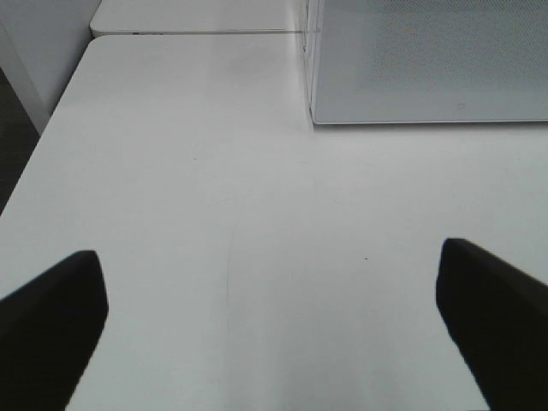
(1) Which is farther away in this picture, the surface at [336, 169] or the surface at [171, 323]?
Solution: the surface at [336, 169]
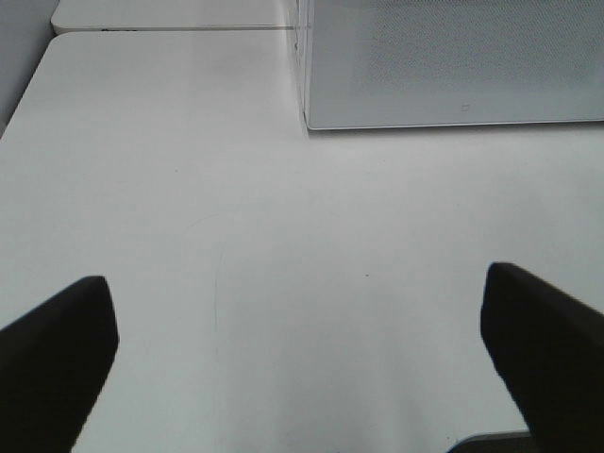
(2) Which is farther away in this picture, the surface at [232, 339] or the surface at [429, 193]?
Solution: the surface at [429, 193]
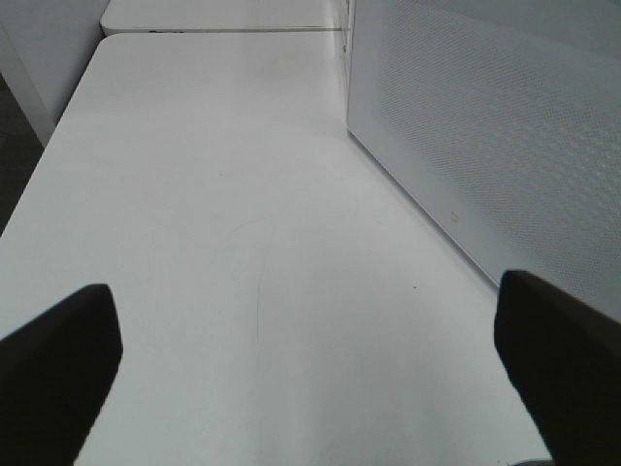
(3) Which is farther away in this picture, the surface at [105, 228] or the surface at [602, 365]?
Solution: the surface at [105, 228]
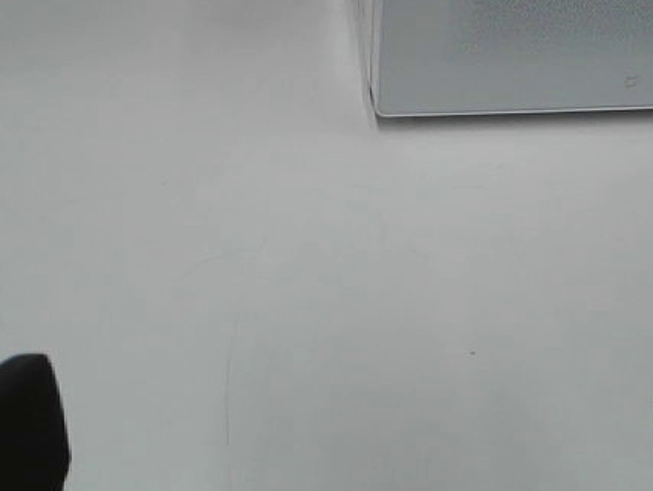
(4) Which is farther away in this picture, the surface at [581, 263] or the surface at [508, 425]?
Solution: the surface at [581, 263]
